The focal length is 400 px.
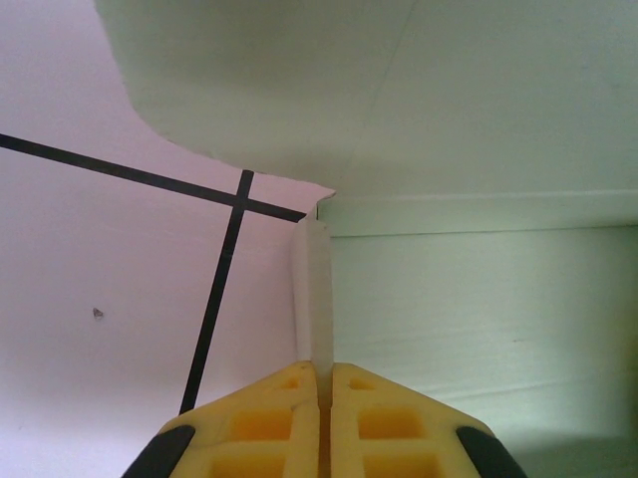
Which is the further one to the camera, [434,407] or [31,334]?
[31,334]

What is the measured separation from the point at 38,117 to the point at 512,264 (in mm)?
168

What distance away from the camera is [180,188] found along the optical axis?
5.02 inches

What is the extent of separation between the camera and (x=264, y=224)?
131 mm

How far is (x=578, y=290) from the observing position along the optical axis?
14.8 cm

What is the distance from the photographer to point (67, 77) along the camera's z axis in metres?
0.12

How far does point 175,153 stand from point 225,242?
0.03m

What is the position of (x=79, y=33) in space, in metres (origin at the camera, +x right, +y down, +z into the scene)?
(-0.078, -0.068, 0.128)

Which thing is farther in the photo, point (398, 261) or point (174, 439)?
point (398, 261)

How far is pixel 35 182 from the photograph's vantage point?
0.392 ft

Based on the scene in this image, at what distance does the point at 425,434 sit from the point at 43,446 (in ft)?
0.36

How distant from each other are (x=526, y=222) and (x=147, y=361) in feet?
0.46

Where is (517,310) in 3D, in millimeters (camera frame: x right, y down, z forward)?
(73, 25, 142)

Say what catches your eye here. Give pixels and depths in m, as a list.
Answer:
- base panel [478,319]: 0.139 m

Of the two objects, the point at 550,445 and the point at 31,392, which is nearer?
the point at 31,392

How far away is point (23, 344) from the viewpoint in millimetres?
113

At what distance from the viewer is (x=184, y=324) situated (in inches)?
4.81

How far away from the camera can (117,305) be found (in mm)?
119
